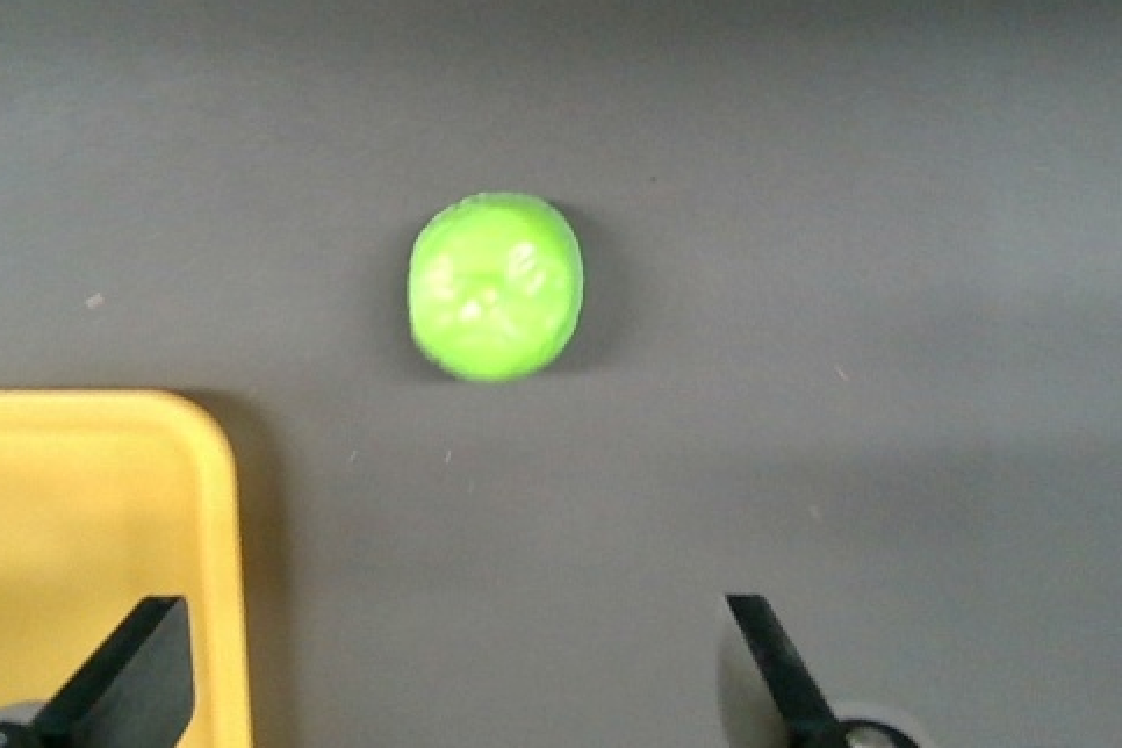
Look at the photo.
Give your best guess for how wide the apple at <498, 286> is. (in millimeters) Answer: 64 mm
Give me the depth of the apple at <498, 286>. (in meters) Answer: 0.313 m
